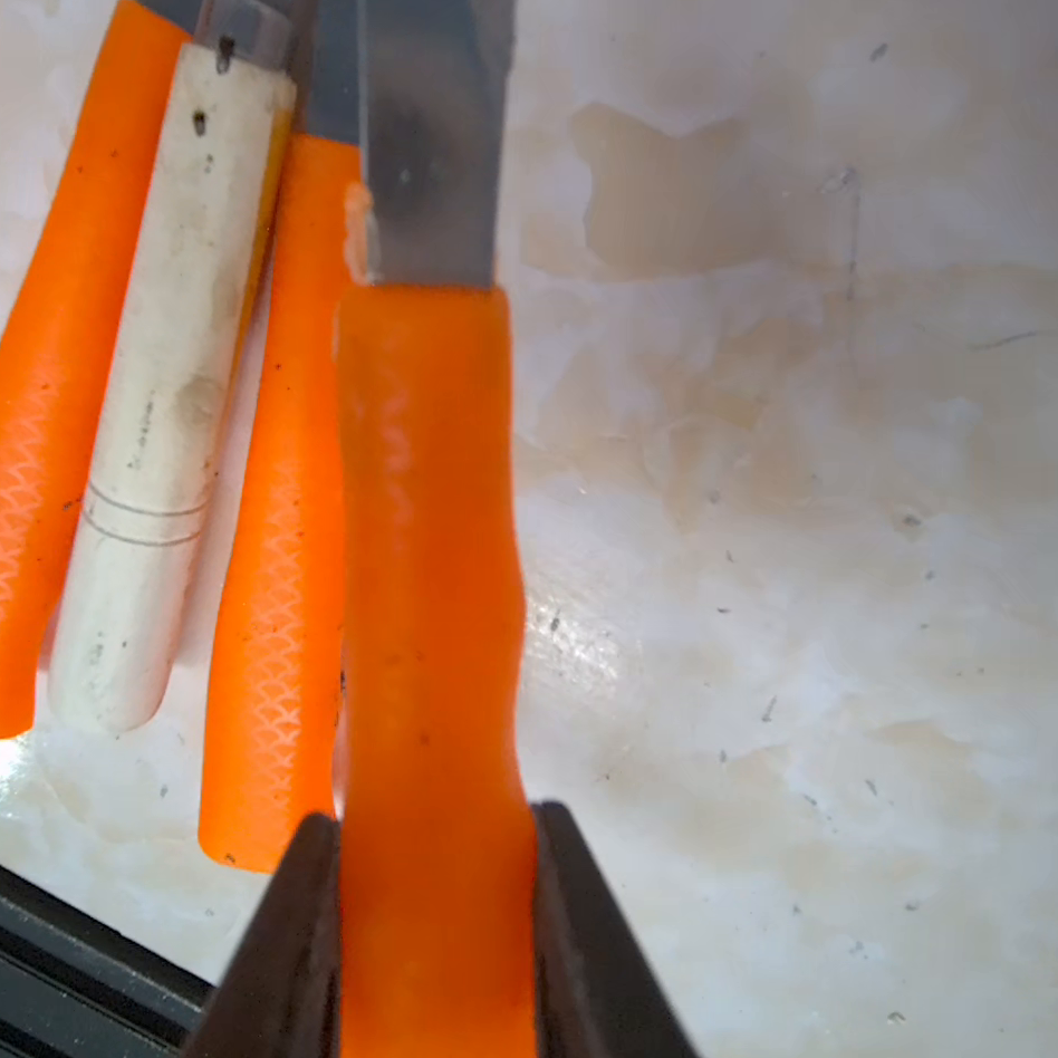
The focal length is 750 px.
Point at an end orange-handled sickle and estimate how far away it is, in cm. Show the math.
Position in the image: (439, 835)
Edges: (346, 703), (515, 703)
Size in pixels = 515 - 346 = 169 px
True size ≈ 1.7 cm
Distance from the camera = focal length × true size / size in pixels = 750 × 1.7 / 169 = 7.5 cm
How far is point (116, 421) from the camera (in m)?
0.14
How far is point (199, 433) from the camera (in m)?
0.15
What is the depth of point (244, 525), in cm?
15.5
